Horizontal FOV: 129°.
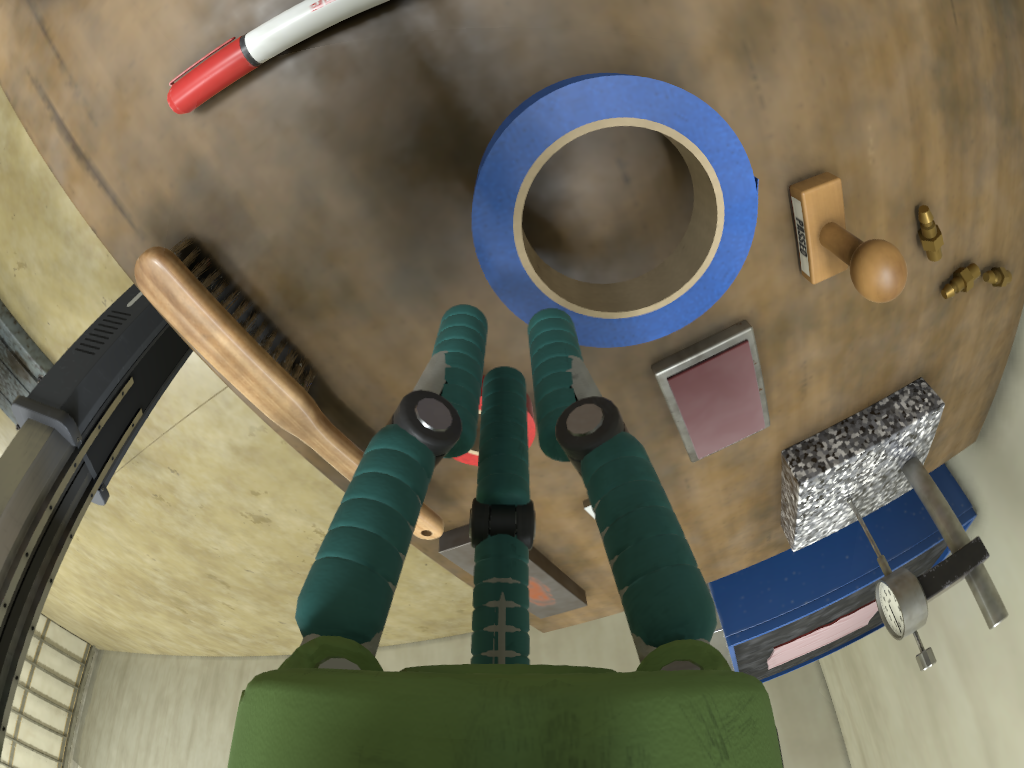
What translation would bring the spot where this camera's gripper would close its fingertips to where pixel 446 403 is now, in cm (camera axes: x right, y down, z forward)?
(-1.2, 0.9, -3.7)

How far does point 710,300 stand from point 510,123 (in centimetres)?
10.9

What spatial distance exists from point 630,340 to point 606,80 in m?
0.108

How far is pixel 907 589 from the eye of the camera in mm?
238

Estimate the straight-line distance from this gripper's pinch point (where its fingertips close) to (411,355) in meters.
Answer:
0.144

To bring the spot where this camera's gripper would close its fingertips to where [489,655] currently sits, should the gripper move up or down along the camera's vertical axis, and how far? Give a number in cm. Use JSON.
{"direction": "down", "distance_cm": 6.5}

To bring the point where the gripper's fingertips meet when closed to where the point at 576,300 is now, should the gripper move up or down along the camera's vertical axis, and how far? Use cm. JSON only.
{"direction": "up", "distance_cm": 3.0}

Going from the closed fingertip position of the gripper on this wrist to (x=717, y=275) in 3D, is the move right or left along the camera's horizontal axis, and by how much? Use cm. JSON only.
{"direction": "right", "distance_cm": 8.6}

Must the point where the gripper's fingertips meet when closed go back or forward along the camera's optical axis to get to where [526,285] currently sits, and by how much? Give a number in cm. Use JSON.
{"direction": "forward", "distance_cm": 4.4}

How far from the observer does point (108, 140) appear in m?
0.152

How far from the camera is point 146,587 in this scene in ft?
8.387

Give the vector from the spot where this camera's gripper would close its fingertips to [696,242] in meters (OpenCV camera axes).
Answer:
(0.079, -0.055, 0.044)

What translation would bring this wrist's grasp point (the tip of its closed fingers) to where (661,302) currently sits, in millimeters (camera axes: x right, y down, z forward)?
(64, -29, 50)

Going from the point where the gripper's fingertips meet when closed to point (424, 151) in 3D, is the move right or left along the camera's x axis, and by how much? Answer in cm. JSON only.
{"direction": "left", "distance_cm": 3.9}

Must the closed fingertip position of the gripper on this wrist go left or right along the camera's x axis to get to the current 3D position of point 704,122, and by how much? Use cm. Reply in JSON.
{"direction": "right", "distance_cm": 6.9}

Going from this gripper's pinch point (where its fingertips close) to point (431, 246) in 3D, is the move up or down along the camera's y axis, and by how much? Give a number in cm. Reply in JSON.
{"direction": "up", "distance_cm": 6.4}

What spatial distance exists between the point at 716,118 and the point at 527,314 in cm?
10.6

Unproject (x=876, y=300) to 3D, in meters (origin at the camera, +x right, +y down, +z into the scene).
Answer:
(0.177, -0.041, 0.168)

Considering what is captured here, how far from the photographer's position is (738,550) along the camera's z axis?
46.1 cm

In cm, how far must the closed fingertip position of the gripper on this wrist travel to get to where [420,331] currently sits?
13.3
